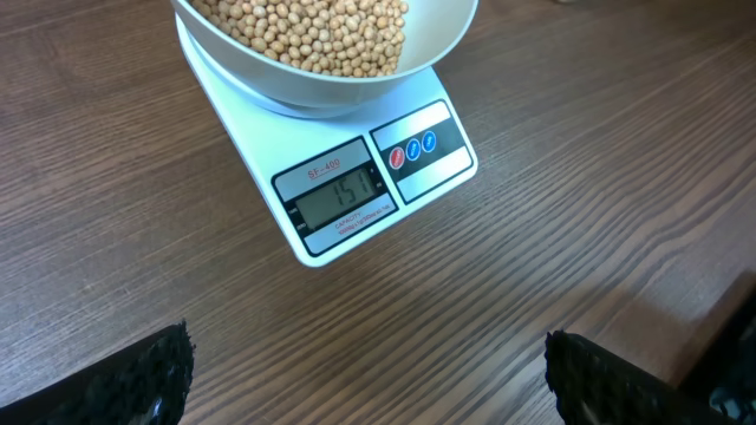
Q1. Would you say the bowl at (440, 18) is left or right of the gripper?
A1. right

Q2. Would you say the white scale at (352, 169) is left or right of the gripper?
A2. left

Q3. What vertical offset, in the gripper frame, lies between the bowl and the gripper's approach axis?
A3. 3.0in up

Q4. Measured only along the gripper's pointing direction, how far away from the fingertips is the bowl?
A4. 7.1in

